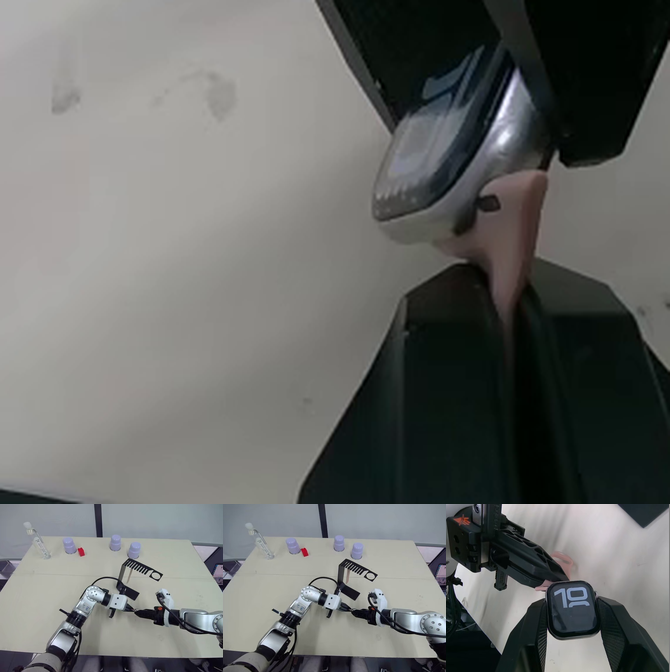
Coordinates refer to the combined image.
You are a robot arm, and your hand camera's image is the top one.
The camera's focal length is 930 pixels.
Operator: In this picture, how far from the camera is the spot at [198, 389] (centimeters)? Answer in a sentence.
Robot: In this image, the depth of the spot at [198, 389] is roughly 18.7 centimeters.
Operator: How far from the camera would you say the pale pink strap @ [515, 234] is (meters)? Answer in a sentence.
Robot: The z-distance from the camera to the pale pink strap @ [515, 234] is 0.084 meters.
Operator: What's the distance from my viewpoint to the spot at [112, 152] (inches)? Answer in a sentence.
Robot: From where the picture was taken, the spot at [112, 152] is about 9.6 inches away.
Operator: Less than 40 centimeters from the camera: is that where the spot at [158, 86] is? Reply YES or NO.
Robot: YES
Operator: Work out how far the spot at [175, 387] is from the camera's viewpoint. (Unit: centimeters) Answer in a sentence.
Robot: In this image, the depth of the spot at [175, 387] is roughly 19.0 centimeters.
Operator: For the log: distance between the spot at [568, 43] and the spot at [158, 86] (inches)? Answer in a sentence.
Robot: The vector from the spot at [568, 43] to the spot at [158, 86] has a length of 7.5 inches.
